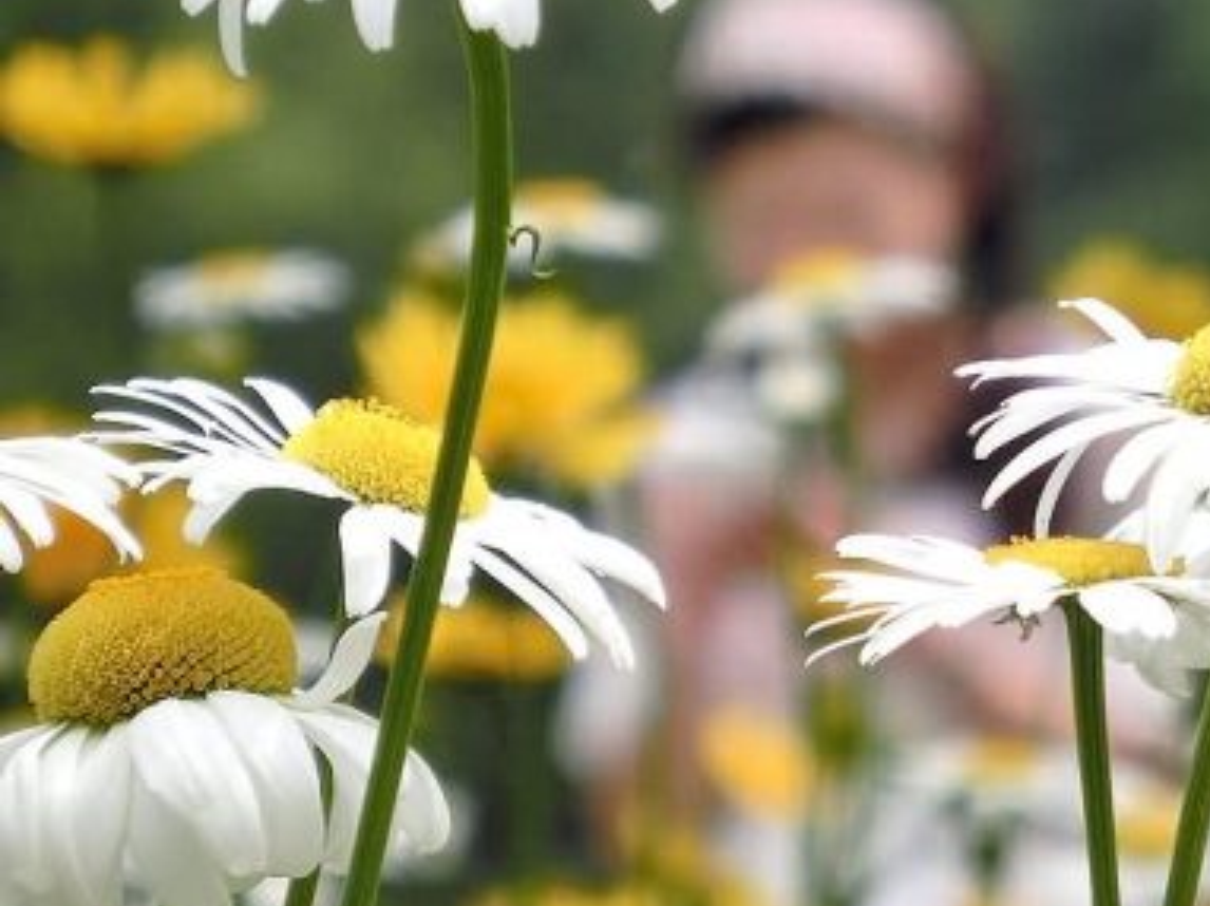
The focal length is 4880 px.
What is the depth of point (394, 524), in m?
0.487
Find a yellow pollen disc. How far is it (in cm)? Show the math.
Location: (159, 644)
Opposite edges: (30, 666), (289, 625)
Size in the image = √((289 - 30)² + (666 - 625)²) = 262 px
Real size ≈ 2.5 cm
Distance = focal length × real size / size in the image = 4880 × 2.5 / 262 = 46.6 cm
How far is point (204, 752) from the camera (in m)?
0.453
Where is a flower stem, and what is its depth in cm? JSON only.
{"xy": [397, 723], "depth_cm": 43.5}
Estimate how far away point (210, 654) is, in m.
0.468
